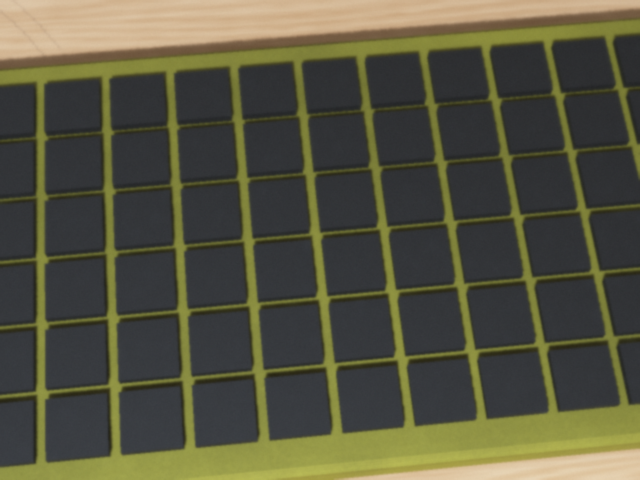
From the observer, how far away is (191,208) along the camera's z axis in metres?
0.298

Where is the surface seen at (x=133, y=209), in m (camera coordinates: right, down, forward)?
(-0.052, -0.009, 0.297)

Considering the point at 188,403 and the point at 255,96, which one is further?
the point at 255,96

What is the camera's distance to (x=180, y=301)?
29.0cm

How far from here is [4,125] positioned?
30.7 centimetres

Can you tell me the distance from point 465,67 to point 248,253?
0.283 feet

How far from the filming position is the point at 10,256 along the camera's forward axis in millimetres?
291

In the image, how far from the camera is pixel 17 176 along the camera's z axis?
0.301 meters

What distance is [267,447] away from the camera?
0.275 metres

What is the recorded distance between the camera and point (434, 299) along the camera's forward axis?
0.288 meters

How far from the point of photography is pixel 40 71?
1.042 feet

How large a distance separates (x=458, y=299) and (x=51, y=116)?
0.420ft

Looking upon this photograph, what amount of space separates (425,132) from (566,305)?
2.52 inches

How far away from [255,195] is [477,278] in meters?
0.066

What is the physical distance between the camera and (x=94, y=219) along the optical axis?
0.296 metres

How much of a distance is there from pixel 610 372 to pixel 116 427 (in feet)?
0.428

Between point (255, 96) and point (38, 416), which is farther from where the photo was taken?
point (255, 96)

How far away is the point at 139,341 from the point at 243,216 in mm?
46

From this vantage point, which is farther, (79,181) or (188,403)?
(79,181)

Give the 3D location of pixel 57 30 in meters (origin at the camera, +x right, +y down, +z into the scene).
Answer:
(-0.084, -0.067, 0.340)

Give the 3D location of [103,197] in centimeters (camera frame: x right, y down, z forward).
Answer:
(-6.1, -1.2, 30.2)
